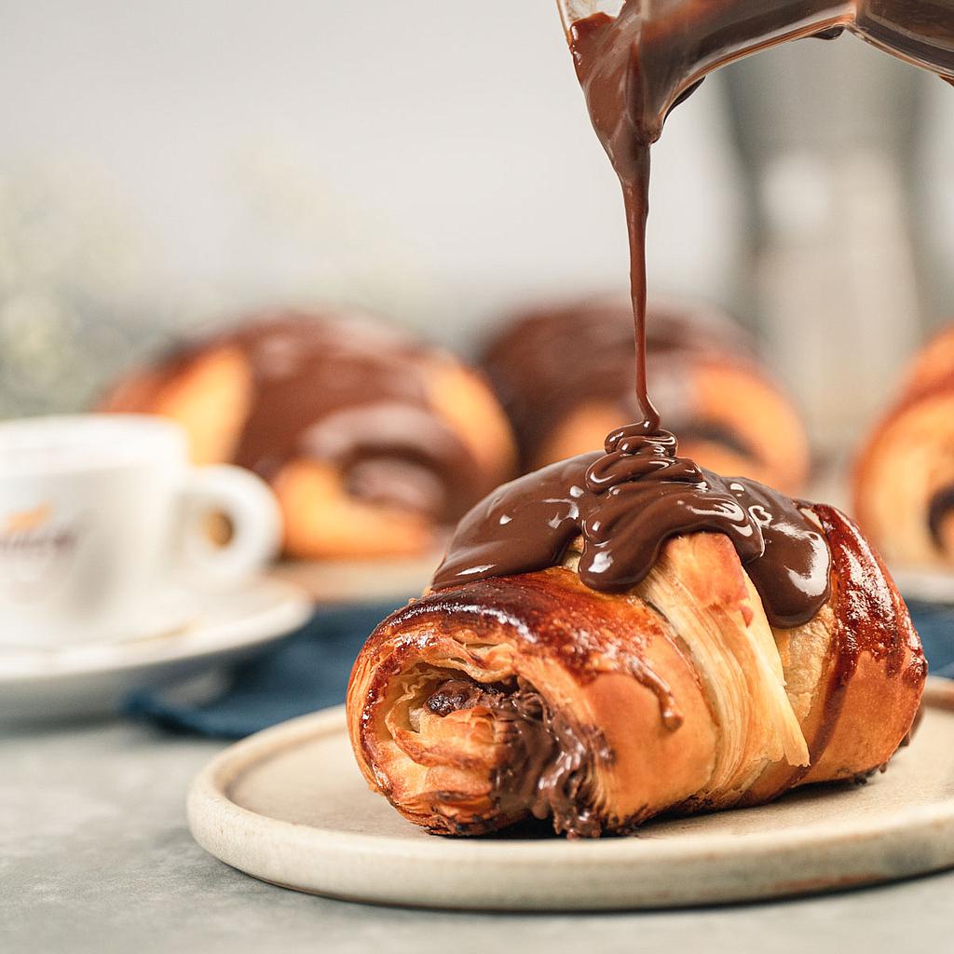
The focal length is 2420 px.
the blurred croissant in background at (336, 428) how wide
A: 5.1 cm B: 3.2 cm C: 8.3 cm

C

Of the croissant at (629, 680) and the cup handle, which sits deeper in the scene?
A: the cup handle B: the croissant

A

Would you mind estimating how wide the cup handle is?
A: 2.8 cm B: 1.5 cm C: 0.9 cm D: 4.9 cm

A

Looking at this photo, what's the depth of the blurred croissant in background at (336, 428)?
A: 80.3 cm B: 156.7 cm

A

